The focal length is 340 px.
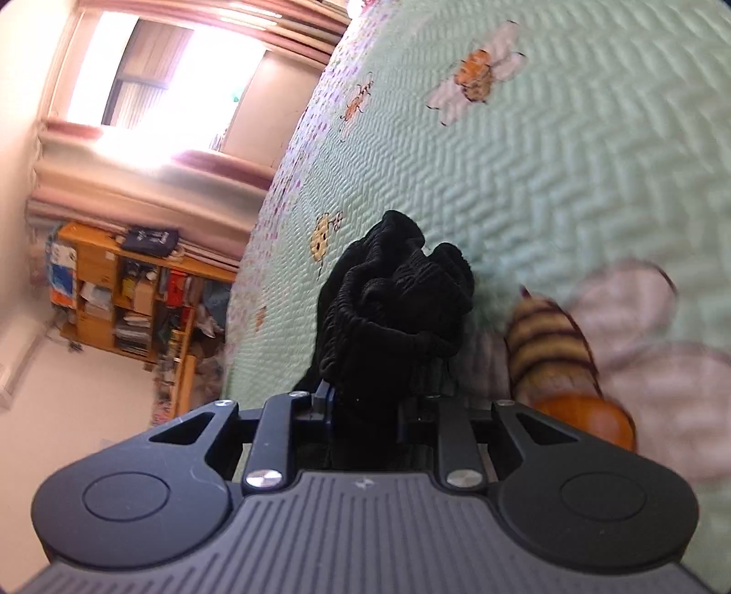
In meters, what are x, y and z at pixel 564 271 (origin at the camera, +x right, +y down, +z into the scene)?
(0.097, -0.013, 0.147)

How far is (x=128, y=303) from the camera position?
2237mm

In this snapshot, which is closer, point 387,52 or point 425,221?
point 425,221

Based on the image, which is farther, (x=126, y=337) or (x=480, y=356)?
(x=126, y=337)

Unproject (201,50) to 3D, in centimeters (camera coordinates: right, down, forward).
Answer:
(-146.2, -218.2, 217.2)

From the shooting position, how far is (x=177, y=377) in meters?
1.905

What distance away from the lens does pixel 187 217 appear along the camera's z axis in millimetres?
2248

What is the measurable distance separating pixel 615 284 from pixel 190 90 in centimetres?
334.6

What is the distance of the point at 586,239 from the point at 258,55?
2732 mm

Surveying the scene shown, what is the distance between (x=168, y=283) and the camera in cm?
220.8

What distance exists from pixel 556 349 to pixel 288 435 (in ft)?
0.415

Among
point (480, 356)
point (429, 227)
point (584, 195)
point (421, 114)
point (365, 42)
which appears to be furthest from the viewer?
point (365, 42)

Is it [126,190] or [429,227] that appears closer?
[429,227]

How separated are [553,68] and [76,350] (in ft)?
10.735

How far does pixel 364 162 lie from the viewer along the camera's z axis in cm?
44.1

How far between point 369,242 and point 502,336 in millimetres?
90

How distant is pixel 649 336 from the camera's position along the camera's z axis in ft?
0.328

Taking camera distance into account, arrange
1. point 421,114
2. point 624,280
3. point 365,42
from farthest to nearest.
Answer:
point 365,42
point 421,114
point 624,280

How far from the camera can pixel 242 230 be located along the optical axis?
7.776 ft

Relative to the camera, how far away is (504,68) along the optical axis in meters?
0.216

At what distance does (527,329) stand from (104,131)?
2921 millimetres

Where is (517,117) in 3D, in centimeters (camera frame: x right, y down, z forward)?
(10.5, -12.4, 19.6)

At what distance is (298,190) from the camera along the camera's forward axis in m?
0.848
